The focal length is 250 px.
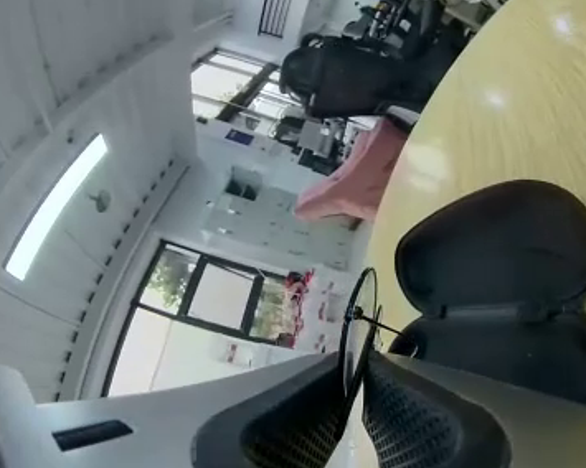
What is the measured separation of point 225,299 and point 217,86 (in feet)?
15.120

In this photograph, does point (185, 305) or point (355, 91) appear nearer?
point (355, 91)

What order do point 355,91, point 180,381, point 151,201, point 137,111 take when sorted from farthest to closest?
point 151,201 → point 180,381 → point 137,111 → point 355,91

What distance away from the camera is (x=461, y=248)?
0.461 ft

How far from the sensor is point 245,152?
4.064 m

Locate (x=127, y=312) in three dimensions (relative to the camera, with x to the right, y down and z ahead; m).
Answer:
(-2.110, 0.959, 2.959)

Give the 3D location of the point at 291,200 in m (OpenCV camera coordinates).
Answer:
(-0.028, -0.444, 3.314)

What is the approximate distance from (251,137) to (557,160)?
14.933 ft

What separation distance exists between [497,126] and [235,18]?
895.3 cm

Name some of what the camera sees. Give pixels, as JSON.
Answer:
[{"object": "thin-rimmed glasses", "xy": [360, 315]}]

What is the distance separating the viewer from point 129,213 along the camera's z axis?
3.072 m

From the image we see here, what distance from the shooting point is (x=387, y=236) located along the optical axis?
34.4 centimetres

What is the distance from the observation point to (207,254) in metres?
3.521

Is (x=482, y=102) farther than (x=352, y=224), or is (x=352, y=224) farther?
(x=352, y=224)

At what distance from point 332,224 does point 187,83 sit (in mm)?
2590

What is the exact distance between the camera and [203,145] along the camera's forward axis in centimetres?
400.8

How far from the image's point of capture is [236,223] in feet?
10.035

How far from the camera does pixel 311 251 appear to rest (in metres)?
3.056
